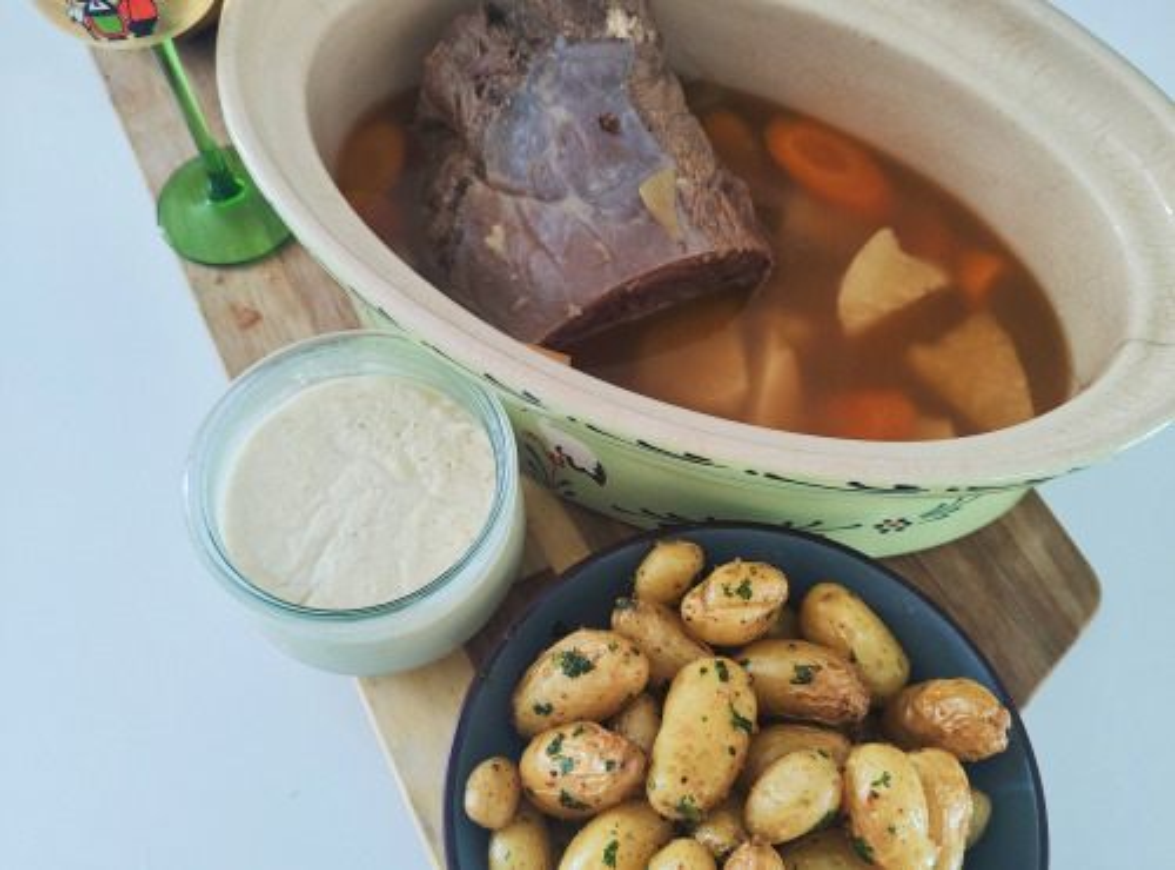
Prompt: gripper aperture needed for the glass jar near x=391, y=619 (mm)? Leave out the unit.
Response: 106

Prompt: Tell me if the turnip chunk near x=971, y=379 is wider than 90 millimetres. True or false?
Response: False.

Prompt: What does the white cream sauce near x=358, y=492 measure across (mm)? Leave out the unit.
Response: 87

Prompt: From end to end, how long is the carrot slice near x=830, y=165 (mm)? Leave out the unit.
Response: 53

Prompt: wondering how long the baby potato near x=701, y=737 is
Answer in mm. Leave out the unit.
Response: 46

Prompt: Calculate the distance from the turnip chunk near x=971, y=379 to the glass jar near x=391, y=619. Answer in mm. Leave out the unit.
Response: 218

